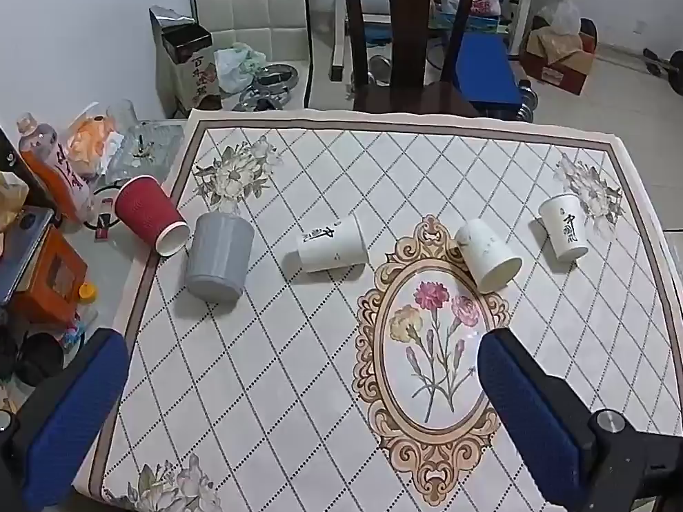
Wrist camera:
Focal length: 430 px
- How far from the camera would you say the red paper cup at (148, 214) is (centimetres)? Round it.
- Approximately 59 cm.
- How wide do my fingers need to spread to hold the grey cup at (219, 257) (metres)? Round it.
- Roughly 0.08 m.
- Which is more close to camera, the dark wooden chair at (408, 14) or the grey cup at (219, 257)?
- The grey cup is closer to the camera.
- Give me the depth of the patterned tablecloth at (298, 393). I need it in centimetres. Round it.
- Approximately 49 cm.
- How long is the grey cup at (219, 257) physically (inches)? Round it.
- around 5 in
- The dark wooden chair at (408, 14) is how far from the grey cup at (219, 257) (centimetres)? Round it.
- Just about 104 cm.
